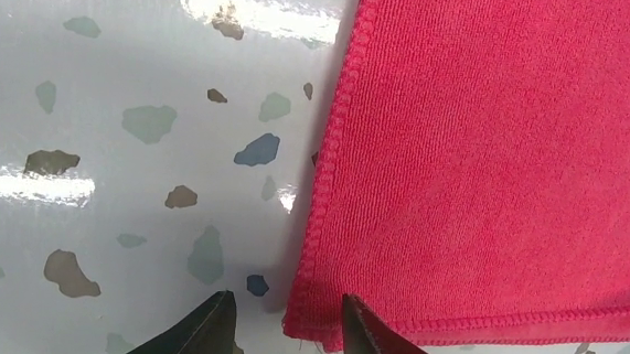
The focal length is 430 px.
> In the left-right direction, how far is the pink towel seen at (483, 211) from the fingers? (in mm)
It's 78 millimeters to the right.
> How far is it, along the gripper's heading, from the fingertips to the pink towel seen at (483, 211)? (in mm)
Around 40 millimeters to go.
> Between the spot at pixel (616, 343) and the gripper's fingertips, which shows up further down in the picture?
In the picture, the spot at pixel (616, 343) appears further down.
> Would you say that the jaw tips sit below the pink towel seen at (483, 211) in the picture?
Yes.
